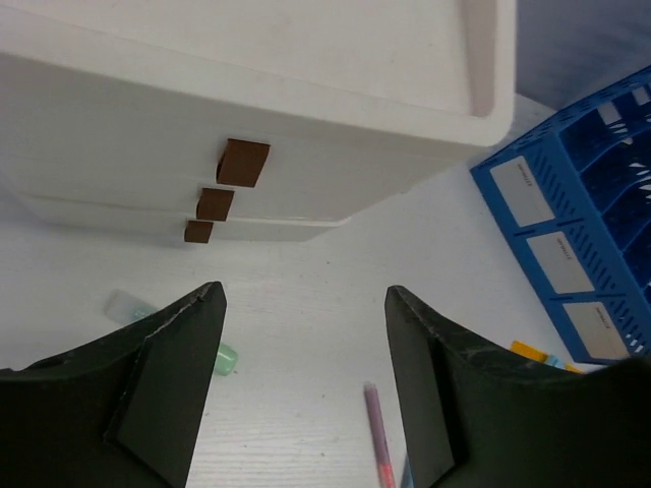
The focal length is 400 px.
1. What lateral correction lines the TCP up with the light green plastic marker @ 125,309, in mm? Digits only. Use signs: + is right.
-163
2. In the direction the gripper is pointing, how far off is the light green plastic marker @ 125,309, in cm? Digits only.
9.5
